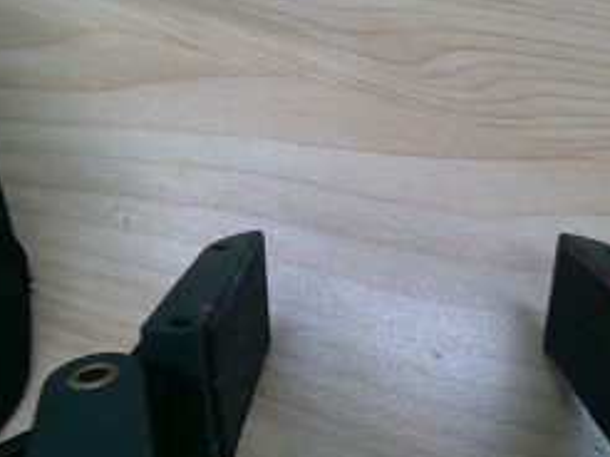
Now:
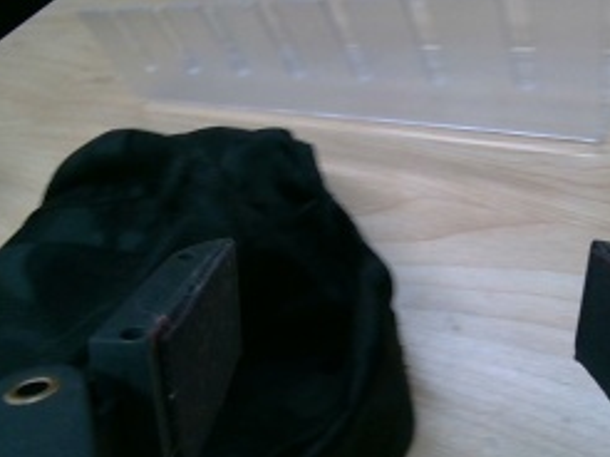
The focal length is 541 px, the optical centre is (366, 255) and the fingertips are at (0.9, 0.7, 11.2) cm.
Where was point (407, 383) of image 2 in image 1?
[32, 306]
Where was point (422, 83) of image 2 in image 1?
out of view
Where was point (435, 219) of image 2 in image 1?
[121, 62]
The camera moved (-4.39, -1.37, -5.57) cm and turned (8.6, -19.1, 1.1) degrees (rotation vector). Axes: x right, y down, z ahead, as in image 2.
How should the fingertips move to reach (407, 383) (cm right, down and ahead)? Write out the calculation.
In image 1: (32, 306)
Lens distortion: small
Corrected for the turn = (32, 306) rotated by (-8.6, 19.1, -1.1) degrees = (242, 382)
Shift in x = 242 − 407 = -165 px
Pixels from centre = 242 − 366 = -124 px
Depth = (focal length × move right − pixels from centre × move ahead) ÷ shift = (541 × (-4.39) − (-124) × (-5.57)) ÷ (-165) = (-2374.99 − 690.68) ÷ (-165) = -3065.67 ÷ (-165) = 18.6 cm
Right of the camera = (x − centre x) × depth ÷ focal length = (407 − 366) × 18.6 ÷ 541 = 1.4 cm
Down from the camera = (y − centre y) × depth ÷ focal length = (383 − 255) × 18.6 ÷ 541 = 4.4 cm
From the fingertips = (right, down, depth) − fingertips = (1.4, 4.4, 18.6) − (0.9, 0.7, 11.2) = (0.5, 3.7, 7.4) cm
Would the fingertips close on that exact spot? no
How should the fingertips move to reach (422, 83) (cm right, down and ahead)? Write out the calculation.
In image 1: out of view, so can't triangulate
Depth ≈ 24.1 cm
Right of the camera = (x − centre x) × depth ÷ focal length = (422 − 366) × 24.1 ÷ 541 = 2.5 cm
Down from the camera = (y − centre y) × depth ÷ focal length = (83 − 255) × 24.1 ÷ 541 = -7.7 cm
From the fingertips = (right, down, depth) − fingertips = (2.5, -7.7, 24.1) − (0.9, 0.7, 11.2) = (1.6, -8.4, 12.9) cm
Would the fingertips close on that exact spot? no
